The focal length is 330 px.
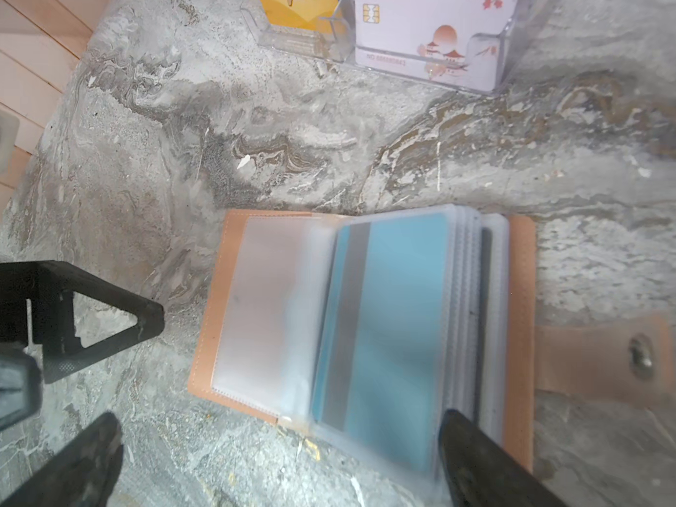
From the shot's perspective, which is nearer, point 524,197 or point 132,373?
point 524,197

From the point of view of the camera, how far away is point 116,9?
0.457 meters

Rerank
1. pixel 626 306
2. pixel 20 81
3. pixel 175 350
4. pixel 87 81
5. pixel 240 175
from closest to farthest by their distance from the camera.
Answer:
pixel 626 306 < pixel 175 350 < pixel 240 175 < pixel 87 81 < pixel 20 81

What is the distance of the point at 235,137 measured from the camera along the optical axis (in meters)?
0.249

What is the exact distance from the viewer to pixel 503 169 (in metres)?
0.165

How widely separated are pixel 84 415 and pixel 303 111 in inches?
10.90

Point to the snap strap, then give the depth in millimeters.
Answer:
(602,356), 131 millimeters

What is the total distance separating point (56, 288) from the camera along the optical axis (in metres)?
0.163

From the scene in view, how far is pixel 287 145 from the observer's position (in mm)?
224

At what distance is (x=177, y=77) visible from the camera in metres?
0.314

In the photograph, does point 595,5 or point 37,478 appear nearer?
point 37,478

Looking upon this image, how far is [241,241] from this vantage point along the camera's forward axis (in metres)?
0.191

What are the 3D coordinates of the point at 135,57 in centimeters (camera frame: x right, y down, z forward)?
(-26.0, -23.7, 37.4)

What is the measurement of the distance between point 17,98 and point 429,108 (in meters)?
0.676

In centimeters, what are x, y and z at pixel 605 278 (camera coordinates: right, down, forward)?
(9.6, 0.8, 14.2)

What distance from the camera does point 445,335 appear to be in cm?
12.6

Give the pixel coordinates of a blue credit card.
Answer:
(399, 335)

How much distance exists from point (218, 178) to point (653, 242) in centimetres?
23.5

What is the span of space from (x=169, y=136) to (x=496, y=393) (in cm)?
30.9
